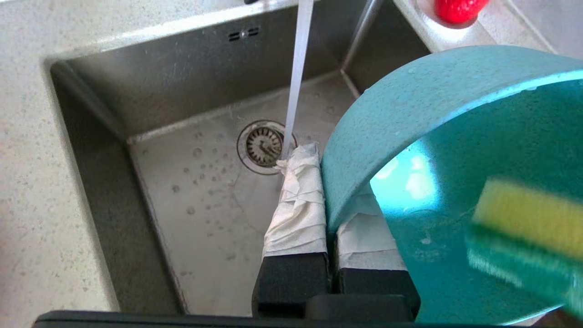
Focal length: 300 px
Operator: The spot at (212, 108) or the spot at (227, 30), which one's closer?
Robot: spot at (227, 30)
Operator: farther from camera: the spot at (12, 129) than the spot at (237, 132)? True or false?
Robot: False.
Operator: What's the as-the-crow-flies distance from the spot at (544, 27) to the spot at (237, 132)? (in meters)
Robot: 0.55
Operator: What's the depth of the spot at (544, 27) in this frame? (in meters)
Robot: 0.47
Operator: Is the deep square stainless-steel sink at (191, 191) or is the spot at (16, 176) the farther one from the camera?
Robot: deep square stainless-steel sink at (191, 191)
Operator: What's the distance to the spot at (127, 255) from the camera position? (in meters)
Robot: 0.35
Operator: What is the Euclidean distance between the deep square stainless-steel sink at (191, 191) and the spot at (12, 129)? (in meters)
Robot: 0.26
